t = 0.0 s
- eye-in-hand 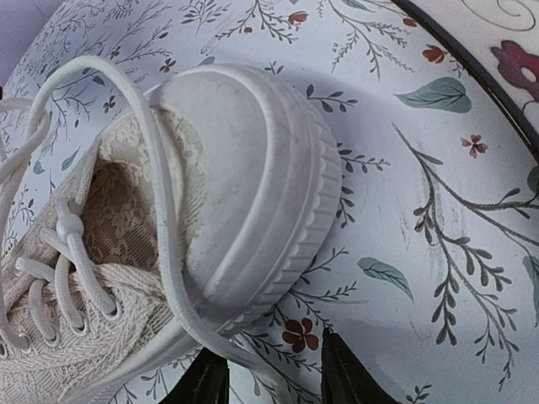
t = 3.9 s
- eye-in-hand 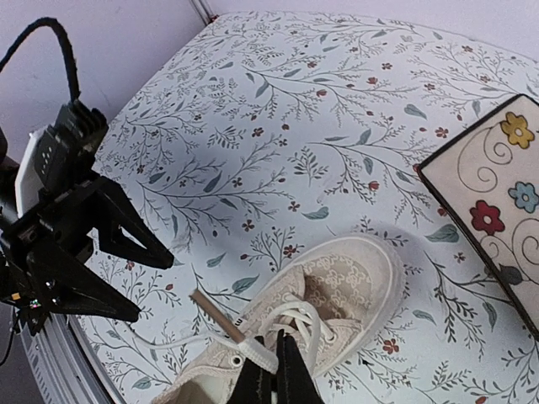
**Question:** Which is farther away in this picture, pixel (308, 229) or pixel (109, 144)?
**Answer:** pixel (109, 144)

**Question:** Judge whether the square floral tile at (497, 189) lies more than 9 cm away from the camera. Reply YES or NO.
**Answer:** YES

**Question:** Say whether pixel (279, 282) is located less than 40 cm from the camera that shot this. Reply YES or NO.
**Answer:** YES

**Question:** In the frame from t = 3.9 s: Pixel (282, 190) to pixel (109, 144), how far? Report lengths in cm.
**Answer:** 41.1

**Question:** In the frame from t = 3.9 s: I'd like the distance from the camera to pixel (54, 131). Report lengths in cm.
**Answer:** 11.5

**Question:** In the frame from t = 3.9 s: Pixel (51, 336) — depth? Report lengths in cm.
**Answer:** 34.2

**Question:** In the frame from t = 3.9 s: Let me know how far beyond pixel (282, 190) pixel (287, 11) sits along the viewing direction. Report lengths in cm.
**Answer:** 21.7

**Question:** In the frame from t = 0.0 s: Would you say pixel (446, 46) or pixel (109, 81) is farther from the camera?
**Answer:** pixel (109, 81)

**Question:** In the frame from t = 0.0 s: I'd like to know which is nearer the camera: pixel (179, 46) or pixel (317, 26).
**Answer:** pixel (317, 26)

